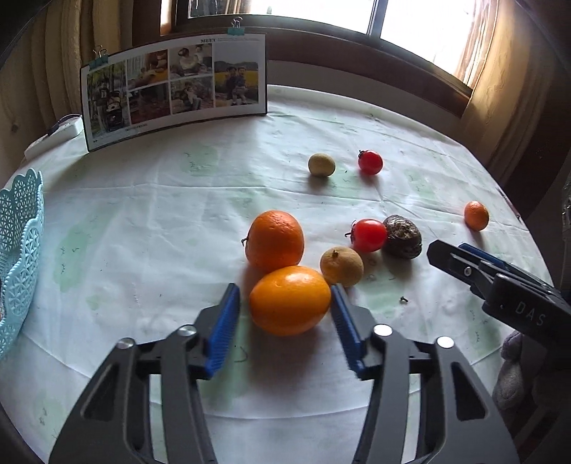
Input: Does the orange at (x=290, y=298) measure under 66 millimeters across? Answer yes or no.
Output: Yes.
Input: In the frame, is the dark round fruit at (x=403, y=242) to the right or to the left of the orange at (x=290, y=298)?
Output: right
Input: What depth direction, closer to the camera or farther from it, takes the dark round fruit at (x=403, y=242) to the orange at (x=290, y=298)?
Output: closer
